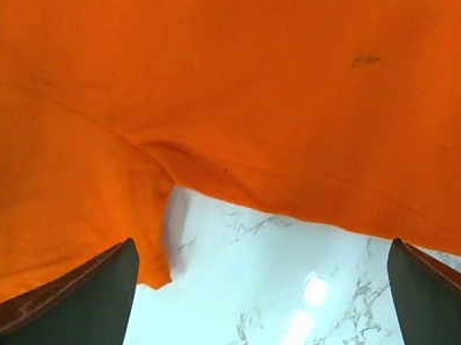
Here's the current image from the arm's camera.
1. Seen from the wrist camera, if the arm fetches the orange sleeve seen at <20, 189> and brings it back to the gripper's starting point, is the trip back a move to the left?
No
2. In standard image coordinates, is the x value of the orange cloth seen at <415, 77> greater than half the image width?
Yes
